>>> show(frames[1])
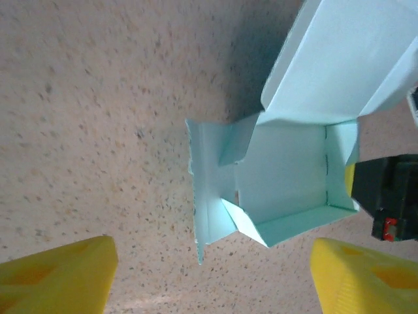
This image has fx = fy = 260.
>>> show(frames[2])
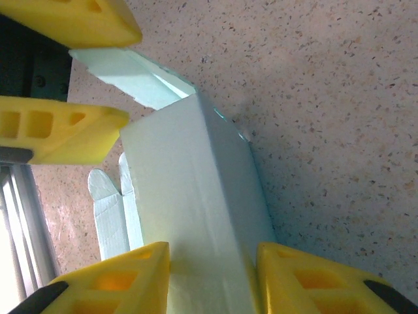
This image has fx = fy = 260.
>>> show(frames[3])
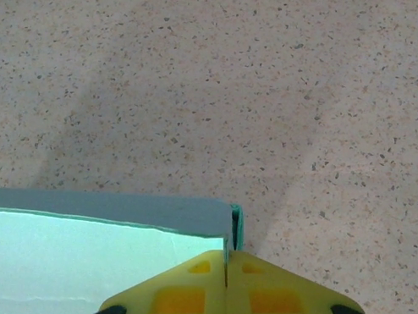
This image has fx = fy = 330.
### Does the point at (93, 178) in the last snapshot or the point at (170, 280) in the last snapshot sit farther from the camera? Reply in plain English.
Checking the point at (93, 178) in the last snapshot against the point at (170, 280) in the last snapshot, the farther from the camera turns out to be the point at (93, 178) in the last snapshot.

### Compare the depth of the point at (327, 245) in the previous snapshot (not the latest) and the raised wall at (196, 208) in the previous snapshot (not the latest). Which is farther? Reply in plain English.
Between the point at (327, 245) in the previous snapshot (not the latest) and the raised wall at (196, 208) in the previous snapshot (not the latest), the one lying at greater depth is the point at (327, 245) in the previous snapshot (not the latest).

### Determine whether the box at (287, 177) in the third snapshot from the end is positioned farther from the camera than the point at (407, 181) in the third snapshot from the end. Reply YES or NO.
YES.

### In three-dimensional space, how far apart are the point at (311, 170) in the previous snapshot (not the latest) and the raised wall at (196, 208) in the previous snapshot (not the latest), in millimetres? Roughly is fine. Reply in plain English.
As the crow flies, the point at (311, 170) in the previous snapshot (not the latest) to the raised wall at (196, 208) in the previous snapshot (not the latest) is 106 millimeters.

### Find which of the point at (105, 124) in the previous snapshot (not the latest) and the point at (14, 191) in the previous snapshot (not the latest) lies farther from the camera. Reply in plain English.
Comparing how far the point at (105, 124) in the previous snapshot (not the latest) and the point at (14, 191) in the previous snapshot (not the latest) are from the camera, the farther is the point at (14, 191) in the previous snapshot (not the latest).

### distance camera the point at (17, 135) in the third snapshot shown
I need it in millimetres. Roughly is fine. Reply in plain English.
The camera sees the point at (17, 135) in the third snapshot shown at a depth of 248 millimeters.

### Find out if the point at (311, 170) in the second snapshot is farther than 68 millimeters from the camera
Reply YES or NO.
YES.

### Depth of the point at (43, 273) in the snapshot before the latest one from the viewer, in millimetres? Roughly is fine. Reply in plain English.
The camera sees the point at (43, 273) in the snapshot before the latest one at a depth of 320 millimeters.

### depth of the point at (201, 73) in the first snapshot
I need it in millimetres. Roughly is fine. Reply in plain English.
The point at (201, 73) in the first snapshot appears at a camera distance of 219 millimeters.

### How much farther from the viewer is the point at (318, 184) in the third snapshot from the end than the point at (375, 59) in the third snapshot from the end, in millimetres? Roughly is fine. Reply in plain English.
Depth-wise, the point at (318, 184) in the third snapshot from the end exceeds the point at (375, 59) in the third snapshot from the end by 113 millimeters.

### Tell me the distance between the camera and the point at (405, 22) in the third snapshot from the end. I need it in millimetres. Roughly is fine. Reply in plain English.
Looking through the camera, the point at (405, 22) in the third snapshot from the end is about 172 millimeters away.

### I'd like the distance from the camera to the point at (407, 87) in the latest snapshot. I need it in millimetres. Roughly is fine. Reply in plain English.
The camera depth at the point at (407, 87) in the latest snapshot is 235 millimeters.

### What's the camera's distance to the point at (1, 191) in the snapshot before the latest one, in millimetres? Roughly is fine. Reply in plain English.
Looking through the camera, the point at (1, 191) in the snapshot before the latest one is about 395 millimeters away.

